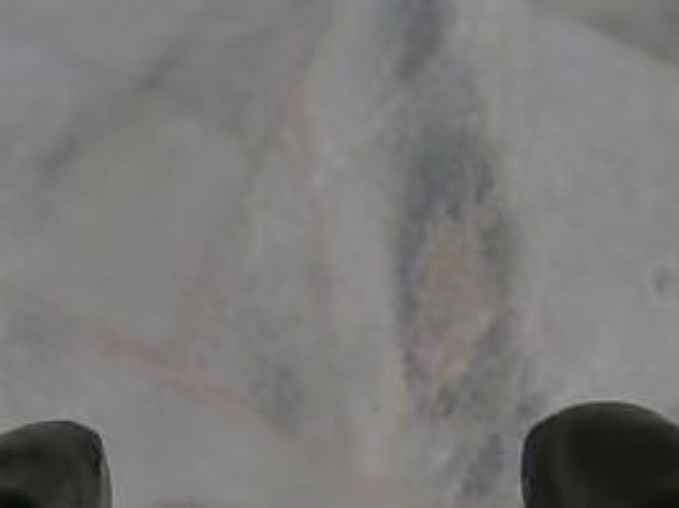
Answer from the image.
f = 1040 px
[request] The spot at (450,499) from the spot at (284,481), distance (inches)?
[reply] 4.0
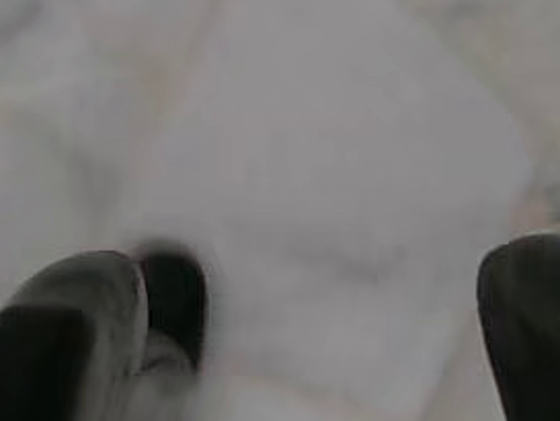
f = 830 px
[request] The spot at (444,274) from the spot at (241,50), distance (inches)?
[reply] 9.5
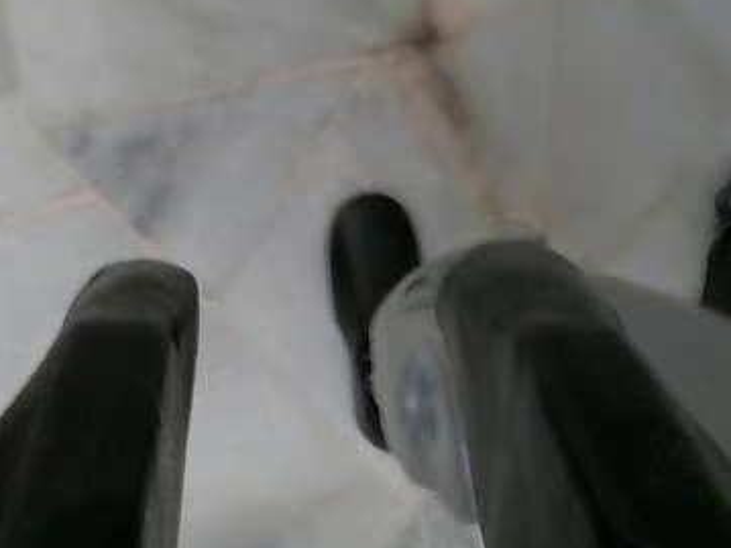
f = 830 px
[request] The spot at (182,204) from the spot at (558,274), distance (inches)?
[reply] 22.0
